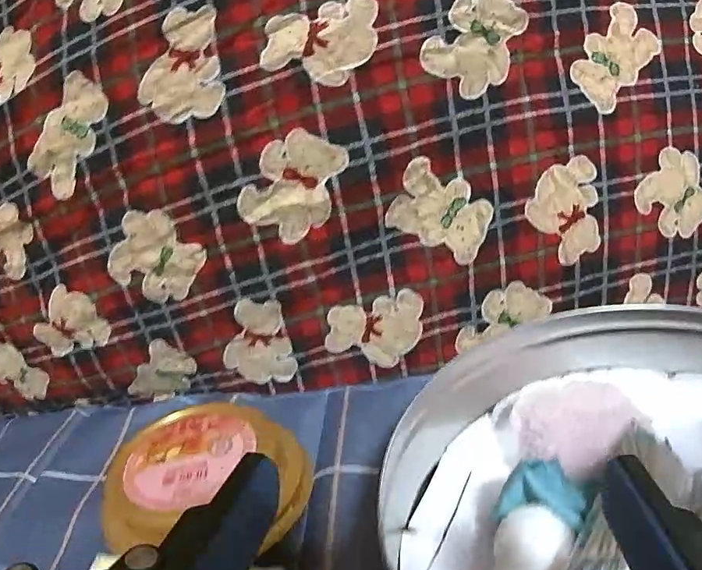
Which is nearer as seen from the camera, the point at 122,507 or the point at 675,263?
the point at 122,507

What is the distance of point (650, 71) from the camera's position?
277mm

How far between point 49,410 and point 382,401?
12.96 inches

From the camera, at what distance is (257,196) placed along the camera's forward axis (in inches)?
12.42

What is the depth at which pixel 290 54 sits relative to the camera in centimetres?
27.8

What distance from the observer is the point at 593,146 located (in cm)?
30.3

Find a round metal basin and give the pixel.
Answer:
[426,441]

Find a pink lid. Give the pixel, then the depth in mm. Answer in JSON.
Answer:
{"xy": [200, 480], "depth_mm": 209}

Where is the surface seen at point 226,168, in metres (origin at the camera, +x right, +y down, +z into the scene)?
(-0.084, -0.077, 0.306)

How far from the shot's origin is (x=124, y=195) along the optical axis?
0.309 metres

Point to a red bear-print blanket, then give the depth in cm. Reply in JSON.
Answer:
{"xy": [356, 106], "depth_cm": 29.3}

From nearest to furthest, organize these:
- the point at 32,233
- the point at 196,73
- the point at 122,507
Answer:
the point at 122,507
the point at 196,73
the point at 32,233

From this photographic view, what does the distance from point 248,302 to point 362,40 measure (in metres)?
0.196

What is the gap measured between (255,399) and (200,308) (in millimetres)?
86

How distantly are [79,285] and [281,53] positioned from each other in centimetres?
22.6

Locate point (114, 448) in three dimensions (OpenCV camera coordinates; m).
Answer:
(-0.190, 0.120, 0.327)

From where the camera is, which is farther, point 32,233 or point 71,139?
point 32,233

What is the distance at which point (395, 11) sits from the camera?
0.270 m

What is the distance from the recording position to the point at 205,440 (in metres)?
0.239

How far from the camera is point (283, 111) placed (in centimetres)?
29.3

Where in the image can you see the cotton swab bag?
(613, 558)
